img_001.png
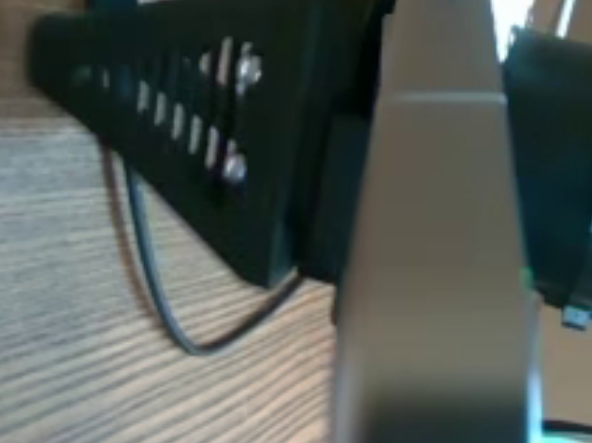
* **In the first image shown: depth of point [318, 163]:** 18.1 centimetres
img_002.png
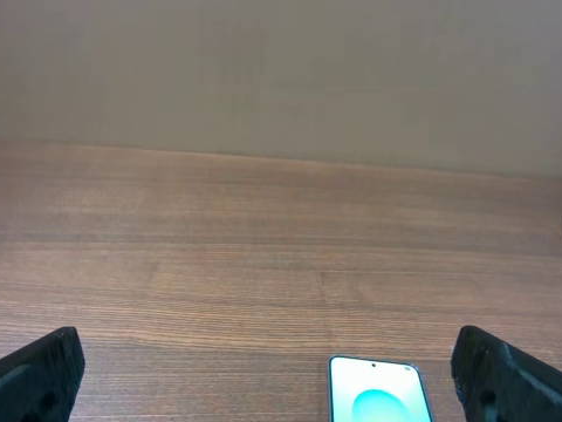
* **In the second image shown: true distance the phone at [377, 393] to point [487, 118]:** 51.7 centimetres
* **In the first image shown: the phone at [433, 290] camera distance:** 6.1 centimetres
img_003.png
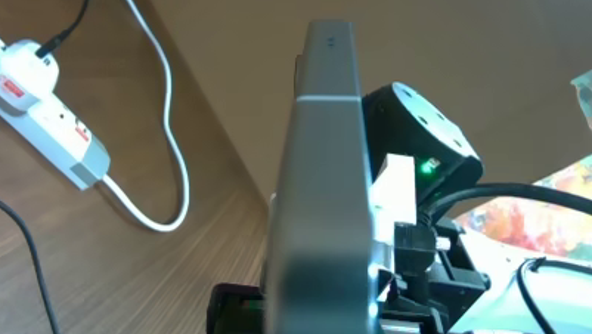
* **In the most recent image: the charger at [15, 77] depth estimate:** 42.5 centimetres
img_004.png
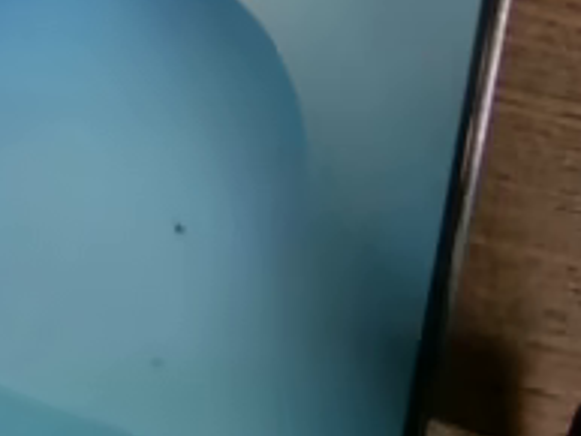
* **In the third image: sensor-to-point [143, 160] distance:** 65.2 centimetres
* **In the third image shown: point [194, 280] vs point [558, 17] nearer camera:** Point [194, 280]
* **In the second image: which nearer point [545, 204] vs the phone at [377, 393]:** The phone at [377, 393]
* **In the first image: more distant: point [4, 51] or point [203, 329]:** Point [203, 329]
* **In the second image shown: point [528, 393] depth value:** 7.0 centimetres
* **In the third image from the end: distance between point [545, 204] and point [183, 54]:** 58.4 centimetres
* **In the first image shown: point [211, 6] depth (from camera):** 18.4 centimetres
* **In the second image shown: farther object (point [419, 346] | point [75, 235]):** Point [75, 235]
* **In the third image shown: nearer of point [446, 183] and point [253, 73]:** Point [446, 183]
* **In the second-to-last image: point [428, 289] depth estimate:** 27.4 centimetres
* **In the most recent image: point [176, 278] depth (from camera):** 9.3 centimetres
